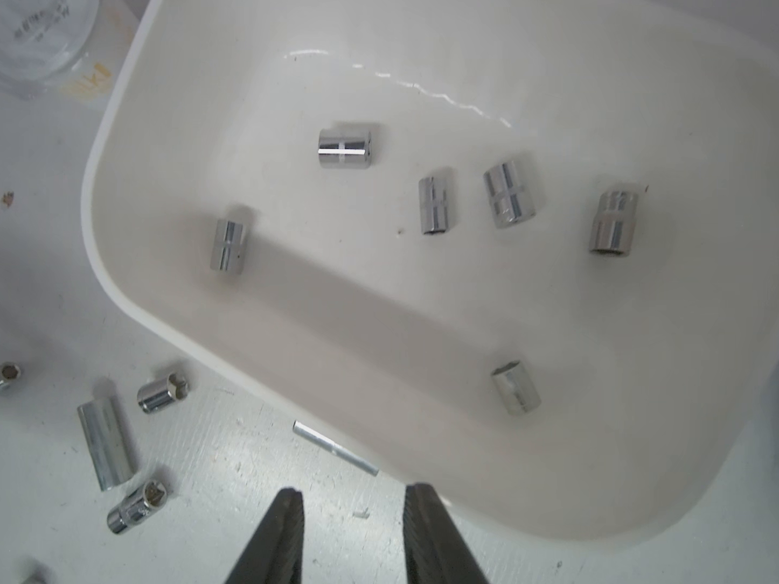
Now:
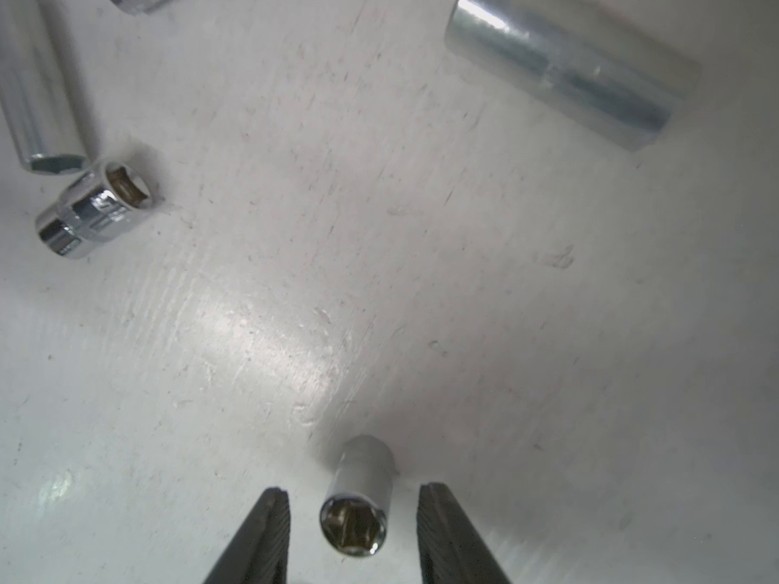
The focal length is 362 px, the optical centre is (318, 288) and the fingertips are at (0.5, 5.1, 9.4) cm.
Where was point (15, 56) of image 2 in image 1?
[98, 437]
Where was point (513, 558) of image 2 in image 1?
out of view
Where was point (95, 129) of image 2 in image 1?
[136, 458]
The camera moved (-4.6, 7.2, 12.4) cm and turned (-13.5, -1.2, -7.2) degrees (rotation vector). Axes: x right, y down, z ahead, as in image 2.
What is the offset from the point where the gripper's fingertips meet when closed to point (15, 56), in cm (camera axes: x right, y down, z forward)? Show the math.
Match in image 1: (98, 437)
Lens distortion: small, but non-square pixels can throw off triangulation
Estimated depth ≈ 10.1 cm
Right of the camera ≈ -8.5 cm
Down from the camera ≈ -6.1 cm
Offset = (right, down, depth) - fingertips = (-8.5, -6.1, 10.1) - (0.5, 5.1, 9.4) = (-9.0, -11.2, 0.7) cm
Is that point where the fingertips would close? no
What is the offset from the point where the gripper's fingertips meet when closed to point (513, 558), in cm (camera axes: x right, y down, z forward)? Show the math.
Match in image 1: out of view, so can't triangulate
Estimated depth ≈ 10.2 cm
Right of the camera ≈ 5.5 cm
Down from the camera ≈ 7.1 cm
Offset = (right, down, depth) - fingertips = (5.5, 7.1, 10.2) - (0.5, 5.1, 9.4) = (5.0, 2.0, 0.8) cm
Is that point where the fingertips would close? no
